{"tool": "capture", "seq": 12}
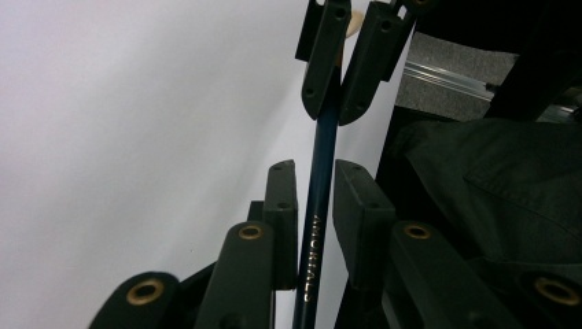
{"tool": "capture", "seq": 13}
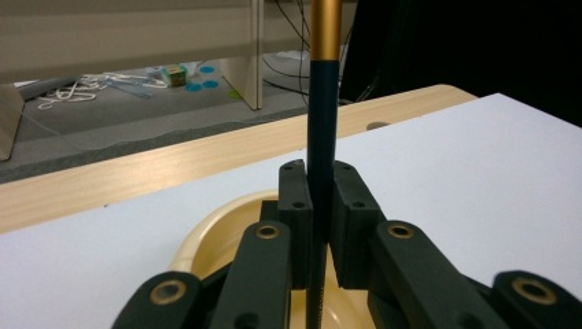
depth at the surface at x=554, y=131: 41.7 cm
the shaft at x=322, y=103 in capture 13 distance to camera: 8.6 cm
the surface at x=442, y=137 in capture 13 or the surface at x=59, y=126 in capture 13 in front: The surface at x=442, y=137 in capture 13
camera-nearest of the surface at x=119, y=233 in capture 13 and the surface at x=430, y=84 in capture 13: The surface at x=119, y=233 in capture 13
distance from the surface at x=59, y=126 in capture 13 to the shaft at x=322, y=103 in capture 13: 181.0 cm
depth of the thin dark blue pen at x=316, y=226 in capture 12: 9.0 cm
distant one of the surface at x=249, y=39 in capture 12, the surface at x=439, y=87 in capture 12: The surface at x=439, y=87 in capture 12
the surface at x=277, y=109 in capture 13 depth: 177.5 cm
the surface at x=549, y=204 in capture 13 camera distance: 29.7 cm
